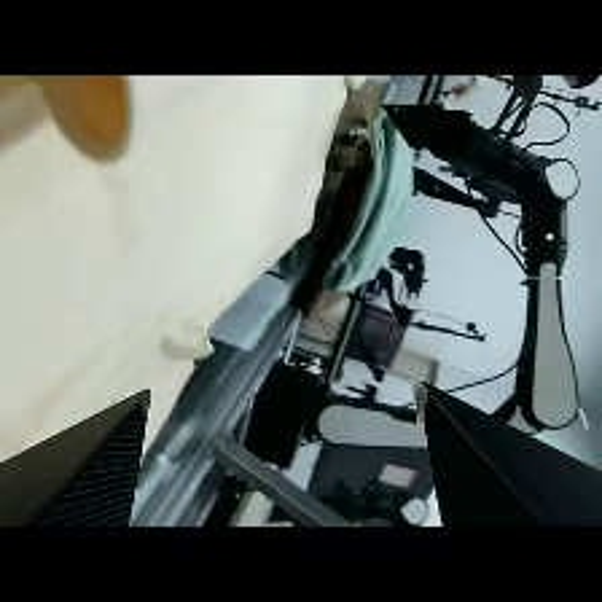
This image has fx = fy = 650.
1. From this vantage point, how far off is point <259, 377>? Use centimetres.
83.8 cm
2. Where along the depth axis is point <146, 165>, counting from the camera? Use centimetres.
31.0 cm
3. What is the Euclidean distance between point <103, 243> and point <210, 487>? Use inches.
23.1 in
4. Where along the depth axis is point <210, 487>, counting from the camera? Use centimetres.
82.2 cm
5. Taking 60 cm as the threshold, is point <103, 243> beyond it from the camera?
nope
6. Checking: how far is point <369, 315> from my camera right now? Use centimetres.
323.7 cm
